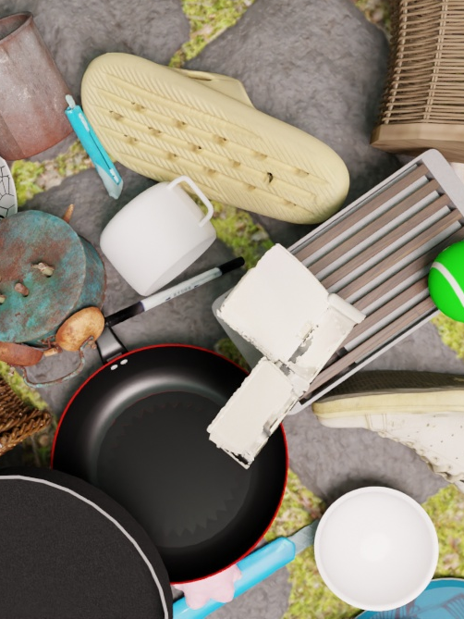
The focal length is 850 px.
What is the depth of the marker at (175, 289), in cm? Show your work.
Edge pixels: (105, 322), (244, 259)
Real size parallel to the image plane ~ 14.2 cm
Size in the image = sqrt((244 - 105)**2 + (322 - 259)**2) = 153 px
Depth = focal length * real size / size in the image = 850 * 14.2 / 153 = 78.9 cm
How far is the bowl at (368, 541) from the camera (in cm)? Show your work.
Edge pixels: (314, 548), (438, 548)
Real size parallel to the image plane ~ 11.5 cm
Size in the image = 438 - 314 = 124 px
Depth = focal length * real size / size in the image = 850 * 11.5 / 124 = 78.8 cm
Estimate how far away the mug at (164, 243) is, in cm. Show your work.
Edge pixels: (117, 270), (205, 195)
Real size parallel to the image plane ~ 10.5 cm
Size in the image = sqrt((205 - 117)**2 + (270 - 195)**2) = 116 px
Depth = focal length * real size / size in the image = 850 * 10.5 / 116 = 76.9 cm
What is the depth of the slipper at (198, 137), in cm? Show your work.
Edge pixels: (81, 90), (349, 183)
Real size parallel to the image plane ~ 26.1 cm
Size in the image = sqrt((349 - 81)**2 + (183 - 90)**2) = 284 px
Depth = focal length * real size / size in the image = 850 * 26.1 / 284 = 78.1 cm
